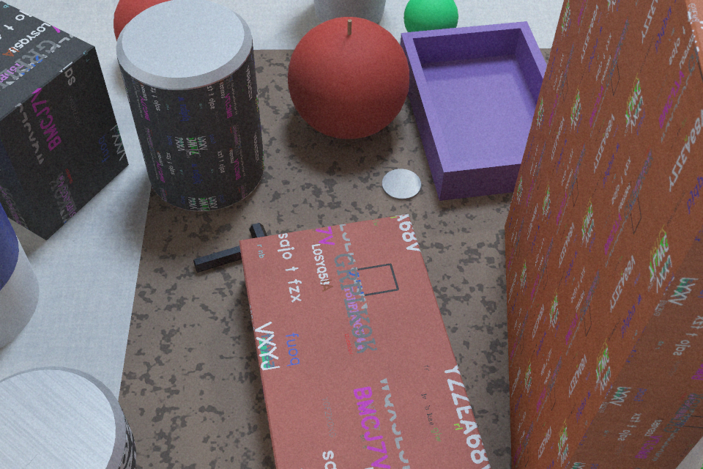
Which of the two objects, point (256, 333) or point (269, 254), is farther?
point (269, 254)

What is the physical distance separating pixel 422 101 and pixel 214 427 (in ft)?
0.813

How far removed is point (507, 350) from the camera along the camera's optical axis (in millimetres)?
468

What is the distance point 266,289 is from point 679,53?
0.887 ft

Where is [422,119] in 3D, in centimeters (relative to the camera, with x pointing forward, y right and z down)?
(55.6, 4.7, -7.6)

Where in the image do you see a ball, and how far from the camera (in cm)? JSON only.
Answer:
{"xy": [430, 15], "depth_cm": 59.4}

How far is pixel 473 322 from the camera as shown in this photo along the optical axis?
479 millimetres

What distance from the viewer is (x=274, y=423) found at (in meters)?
0.398

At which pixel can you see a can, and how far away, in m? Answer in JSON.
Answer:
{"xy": [194, 102], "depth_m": 0.448}

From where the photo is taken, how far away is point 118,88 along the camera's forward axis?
59.2 centimetres

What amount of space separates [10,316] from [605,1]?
341mm

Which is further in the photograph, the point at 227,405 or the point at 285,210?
the point at 285,210

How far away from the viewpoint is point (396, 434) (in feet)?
1.299

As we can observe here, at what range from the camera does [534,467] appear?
36.9 cm

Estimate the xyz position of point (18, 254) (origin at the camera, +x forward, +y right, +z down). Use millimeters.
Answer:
(455, -180, 11)

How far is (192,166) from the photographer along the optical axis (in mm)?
487

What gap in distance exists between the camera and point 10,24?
47.8 cm

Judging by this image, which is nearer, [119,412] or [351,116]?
[119,412]

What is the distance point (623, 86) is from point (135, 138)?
1.220ft
